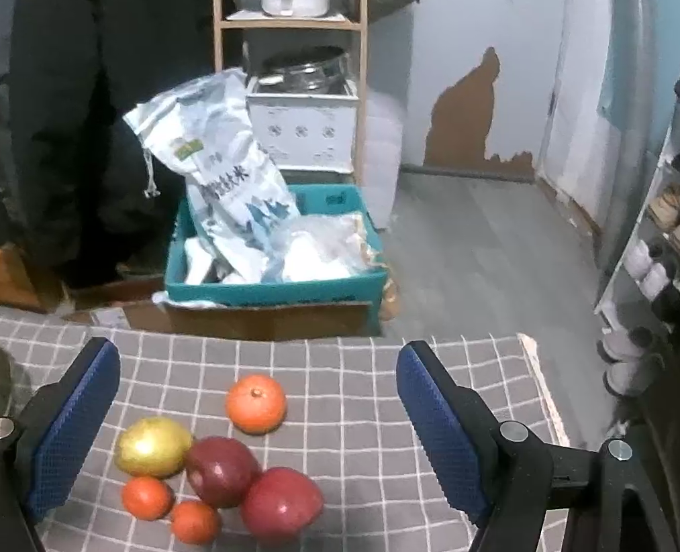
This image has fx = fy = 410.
Question: Relative to the camera, is the spot at (479,318) nearer than the yellow-green pear @ (152,446)? (Y/N)
Answer: N

Question: Estimate how far from the lens the spot at (29,127) is. A rough figure will do. Tell me briefly.
Answer: 49 centimeters from the camera.

Question: How far would I have to move to get from the spot at (482,473) to the yellow-green pear @ (152,446) in a straight line? A rough figure will do. Answer in a sentence.
Answer: My estimate is 35 centimeters.

Question: Estimate how far the spot at (479,318) lies from the spot at (250,409) in the physical scene. A rough figure will do. Tell me briefly.
Answer: Best guess: 88 centimeters.

Question: Checking: how far is the spot at (461,227) from my camera right now? A rough figure will do. Tell me briefly.
Answer: Approximately 147 centimeters.

Question: Distance of the spot at (327,536) from the lens? A rough figure will do. Tell me briefly.
Answer: Approximately 34 centimeters.

Question: quick q: the spot at (482,473) under 4.2 centimeters from the cam? (Y/N)
Answer: N

